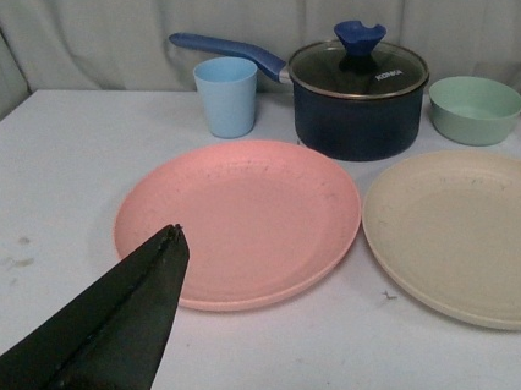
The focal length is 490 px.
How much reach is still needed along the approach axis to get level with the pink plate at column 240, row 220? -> 11.5 inches
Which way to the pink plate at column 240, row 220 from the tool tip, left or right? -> left
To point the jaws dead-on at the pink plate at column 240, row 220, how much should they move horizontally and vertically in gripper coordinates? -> left by 3.8 inches, down by 9.8 inches
